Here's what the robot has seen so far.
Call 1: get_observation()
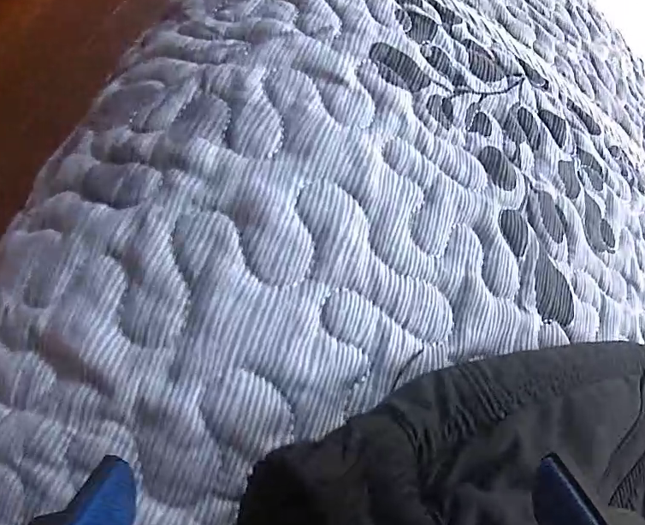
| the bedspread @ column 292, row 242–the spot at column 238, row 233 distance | 0.6 inches |
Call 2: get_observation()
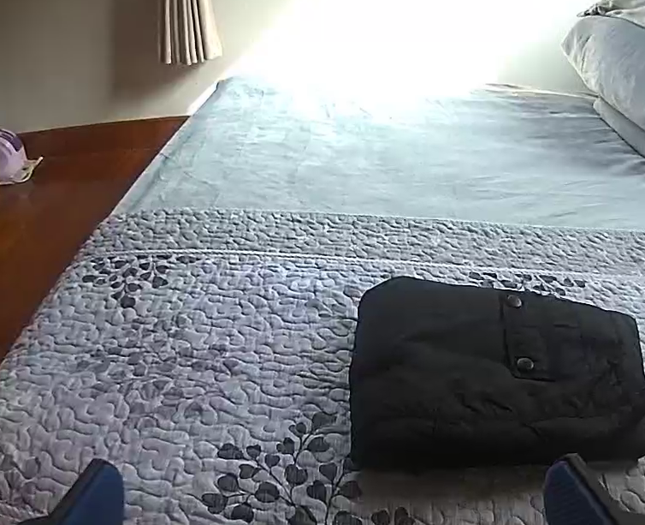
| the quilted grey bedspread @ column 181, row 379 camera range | 22.8 inches |
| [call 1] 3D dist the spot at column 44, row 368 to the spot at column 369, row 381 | 3.4 inches |
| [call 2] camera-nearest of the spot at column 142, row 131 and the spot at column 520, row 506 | the spot at column 520, row 506 |
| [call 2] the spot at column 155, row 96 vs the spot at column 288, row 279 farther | the spot at column 155, row 96 |
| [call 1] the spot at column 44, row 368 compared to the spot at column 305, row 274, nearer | the spot at column 44, row 368 |
